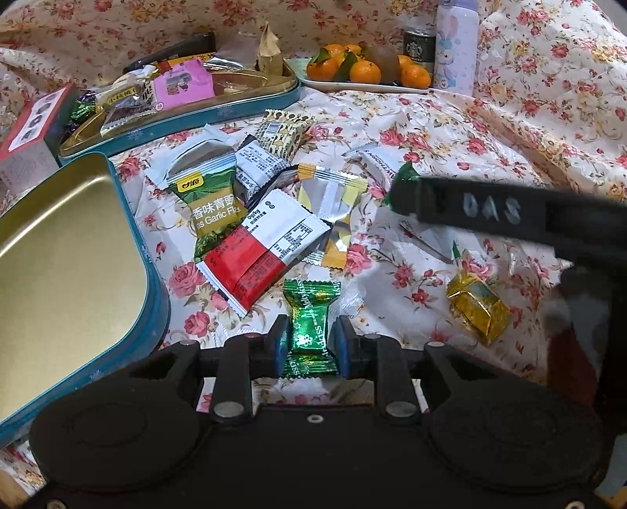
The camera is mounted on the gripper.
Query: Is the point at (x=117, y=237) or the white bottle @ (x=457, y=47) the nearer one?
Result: The point at (x=117, y=237) is the nearer one.
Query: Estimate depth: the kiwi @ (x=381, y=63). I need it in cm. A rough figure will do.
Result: Somewhere near 33 cm.
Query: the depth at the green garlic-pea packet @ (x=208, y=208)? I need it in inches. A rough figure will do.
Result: Depth: 7 in.
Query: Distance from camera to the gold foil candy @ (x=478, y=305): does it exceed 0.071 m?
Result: yes
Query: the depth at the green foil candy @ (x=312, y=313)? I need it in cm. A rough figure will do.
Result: Around 15 cm.
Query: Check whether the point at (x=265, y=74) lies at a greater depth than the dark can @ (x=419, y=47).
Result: no
